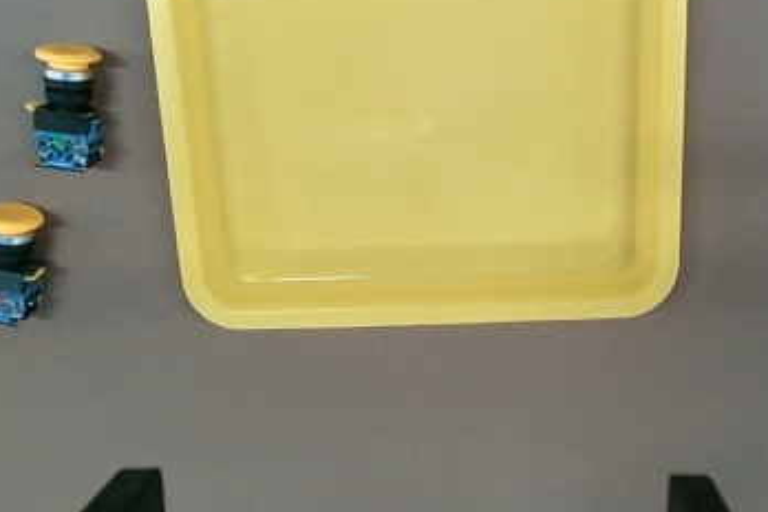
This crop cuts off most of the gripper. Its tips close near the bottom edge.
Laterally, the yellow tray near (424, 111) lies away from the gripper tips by 0.023 meters to the left.
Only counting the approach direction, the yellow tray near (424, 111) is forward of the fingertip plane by 0.414 meters.
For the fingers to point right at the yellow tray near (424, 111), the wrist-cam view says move up.
